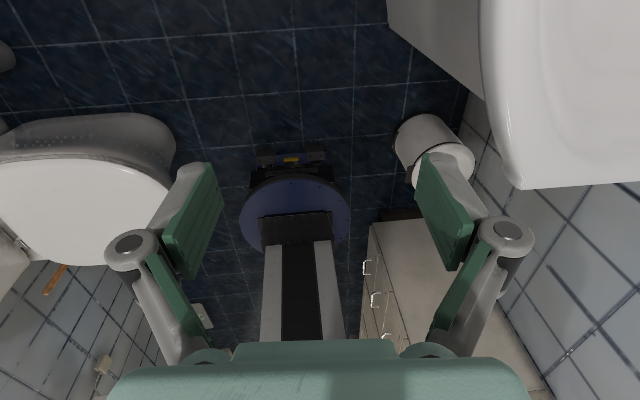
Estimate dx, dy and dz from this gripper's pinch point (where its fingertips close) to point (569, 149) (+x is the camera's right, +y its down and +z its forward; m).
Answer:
(0.274, -0.048, 0.200)

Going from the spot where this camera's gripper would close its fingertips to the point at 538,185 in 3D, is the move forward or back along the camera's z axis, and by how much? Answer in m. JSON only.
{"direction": "forward", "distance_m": 0.222}

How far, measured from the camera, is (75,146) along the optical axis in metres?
0.784

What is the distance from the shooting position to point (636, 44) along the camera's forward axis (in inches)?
14.34

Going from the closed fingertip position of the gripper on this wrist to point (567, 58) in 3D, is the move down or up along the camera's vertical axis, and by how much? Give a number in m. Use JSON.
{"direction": "up", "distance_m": 0.152}

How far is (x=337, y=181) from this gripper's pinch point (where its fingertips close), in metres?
1.252

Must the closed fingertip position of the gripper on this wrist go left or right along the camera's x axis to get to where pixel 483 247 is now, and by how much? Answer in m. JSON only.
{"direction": "right", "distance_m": 0.049}

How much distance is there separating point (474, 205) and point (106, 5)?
119.3 cm

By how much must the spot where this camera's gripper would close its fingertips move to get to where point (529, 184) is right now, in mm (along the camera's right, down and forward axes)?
(244, -11, 220)

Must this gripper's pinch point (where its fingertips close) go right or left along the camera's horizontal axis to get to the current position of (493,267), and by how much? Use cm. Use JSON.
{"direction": "right", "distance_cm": 5.1}

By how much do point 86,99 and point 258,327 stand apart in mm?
1668

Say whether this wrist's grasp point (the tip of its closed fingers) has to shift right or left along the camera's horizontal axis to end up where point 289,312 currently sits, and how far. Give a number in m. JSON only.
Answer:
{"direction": "left", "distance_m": 0.099}

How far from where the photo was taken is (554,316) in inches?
33.20

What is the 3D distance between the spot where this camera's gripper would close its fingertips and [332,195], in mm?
989

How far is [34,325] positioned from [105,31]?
1071mm

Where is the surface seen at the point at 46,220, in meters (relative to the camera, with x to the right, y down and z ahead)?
(-0.720, 0.054, 0.808)

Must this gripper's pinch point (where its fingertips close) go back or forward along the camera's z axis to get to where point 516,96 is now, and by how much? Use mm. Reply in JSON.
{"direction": "forward", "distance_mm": 149}

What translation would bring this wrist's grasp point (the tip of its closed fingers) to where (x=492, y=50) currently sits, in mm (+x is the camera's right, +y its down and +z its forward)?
(151, -123, 131)

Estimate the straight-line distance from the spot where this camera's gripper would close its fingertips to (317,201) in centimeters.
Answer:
100.0

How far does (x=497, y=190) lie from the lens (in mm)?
1046
